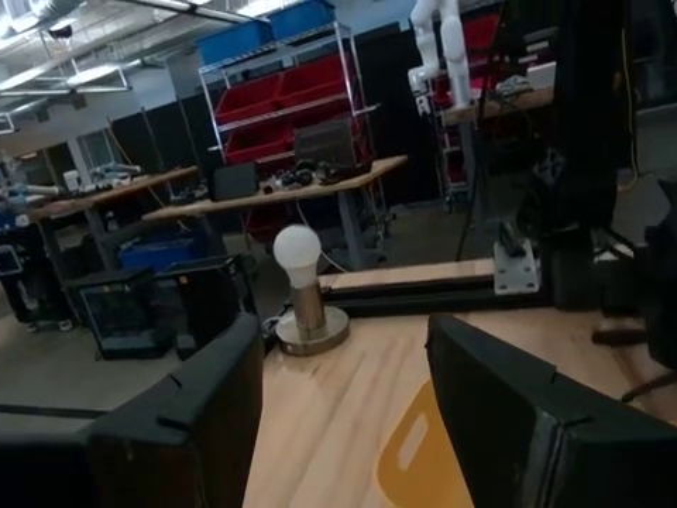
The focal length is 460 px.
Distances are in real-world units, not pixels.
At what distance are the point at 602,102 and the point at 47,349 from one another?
12.067 feet

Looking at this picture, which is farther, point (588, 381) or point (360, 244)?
point (360, 244)

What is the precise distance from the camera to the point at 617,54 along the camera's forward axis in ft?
1.43

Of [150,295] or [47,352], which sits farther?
[47,352]

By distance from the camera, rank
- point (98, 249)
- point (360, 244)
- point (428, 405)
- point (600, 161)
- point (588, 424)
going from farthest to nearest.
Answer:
point (98, 249)
point (360, 244)
point (600, 161)
point (428, 405)
point (588, 424)

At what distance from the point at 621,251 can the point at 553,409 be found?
0.52m

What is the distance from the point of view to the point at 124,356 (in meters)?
2.74

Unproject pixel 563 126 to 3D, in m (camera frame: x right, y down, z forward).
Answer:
(0.221, -0.126, 0.472)

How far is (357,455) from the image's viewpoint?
386 millimetres

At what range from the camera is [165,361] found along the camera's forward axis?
8.358 feet

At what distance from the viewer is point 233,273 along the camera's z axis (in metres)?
2.38

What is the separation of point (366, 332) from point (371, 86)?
3.24 meters

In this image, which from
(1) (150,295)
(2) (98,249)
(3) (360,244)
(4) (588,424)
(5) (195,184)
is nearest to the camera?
(4) (588,424)

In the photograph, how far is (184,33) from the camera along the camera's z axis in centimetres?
434.9

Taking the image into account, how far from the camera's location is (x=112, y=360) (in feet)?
8.94

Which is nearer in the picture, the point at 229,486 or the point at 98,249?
the point at 229,486

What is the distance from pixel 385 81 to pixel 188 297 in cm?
221.4

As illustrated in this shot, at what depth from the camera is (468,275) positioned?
666mm

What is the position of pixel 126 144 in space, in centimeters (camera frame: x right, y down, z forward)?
(-213.3, -109.9, 441.0)

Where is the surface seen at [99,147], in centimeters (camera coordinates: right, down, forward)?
(-254.3, -113.5, 464.0)

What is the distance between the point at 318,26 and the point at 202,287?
7.114 ft

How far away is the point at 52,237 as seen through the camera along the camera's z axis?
3259 mm

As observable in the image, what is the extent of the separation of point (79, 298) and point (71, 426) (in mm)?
932
